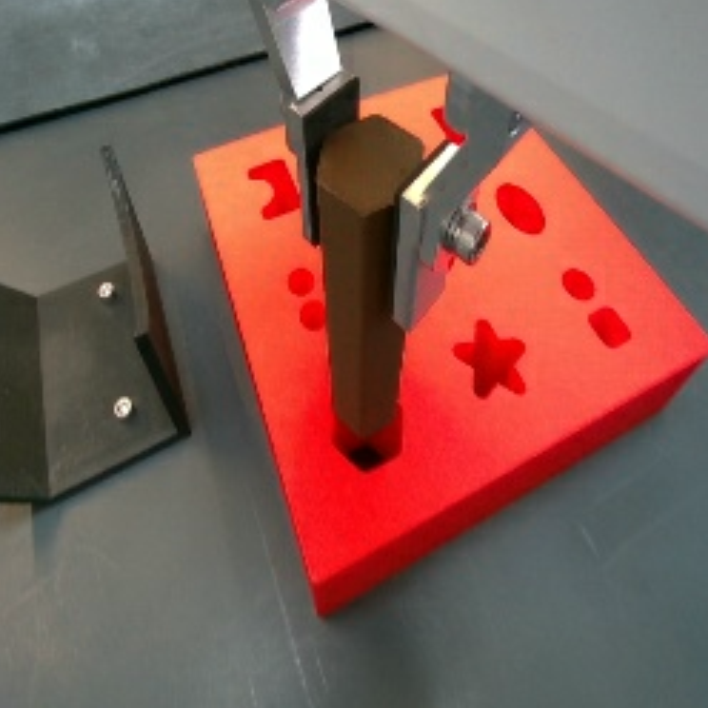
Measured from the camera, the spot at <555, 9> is 6 centimetres away.
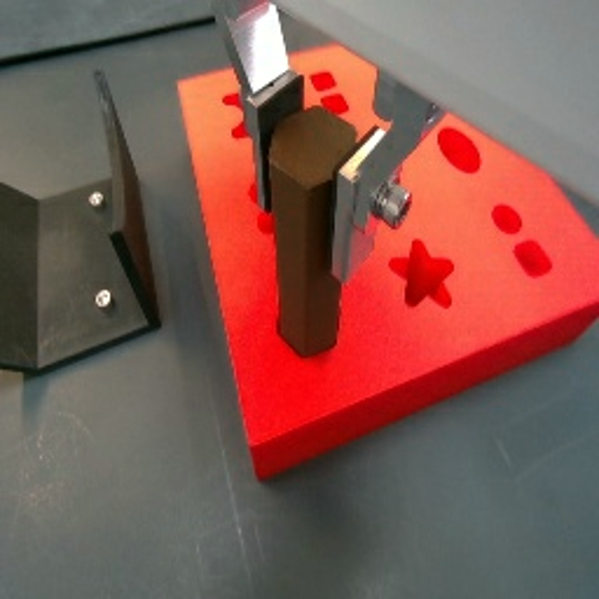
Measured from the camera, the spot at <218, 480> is 21 centimetres away.
